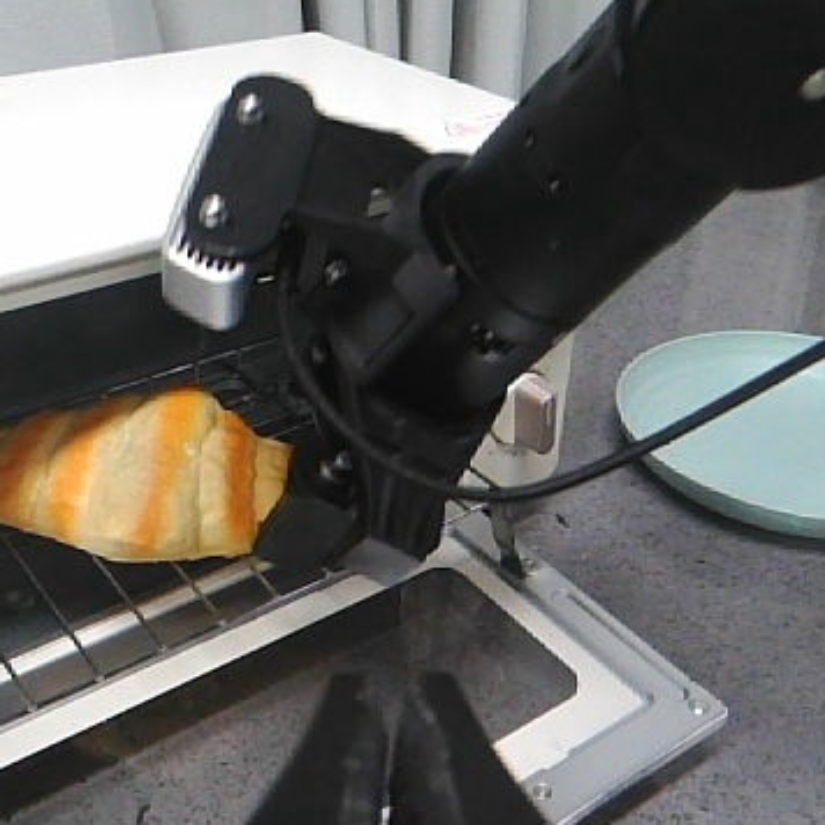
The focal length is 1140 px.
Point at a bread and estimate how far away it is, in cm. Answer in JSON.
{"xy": [128, 478], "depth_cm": 39.8}
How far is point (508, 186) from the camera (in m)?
0.280
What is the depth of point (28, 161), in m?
0.410
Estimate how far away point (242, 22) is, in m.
0.695
